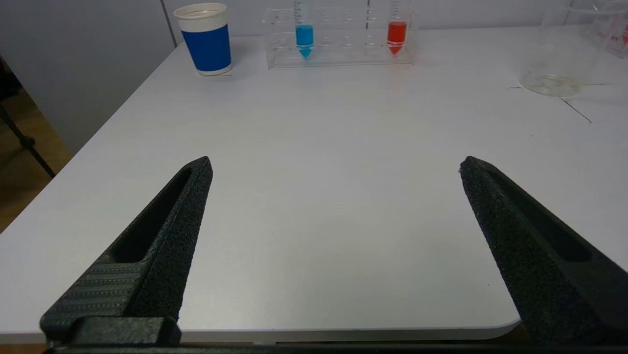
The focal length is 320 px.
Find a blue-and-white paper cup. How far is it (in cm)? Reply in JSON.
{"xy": [201, 17], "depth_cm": 45.5}
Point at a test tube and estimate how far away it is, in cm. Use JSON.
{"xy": [304, 30], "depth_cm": 50.3}
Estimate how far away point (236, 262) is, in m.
0.25
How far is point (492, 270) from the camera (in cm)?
23.5
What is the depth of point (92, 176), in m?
0.34
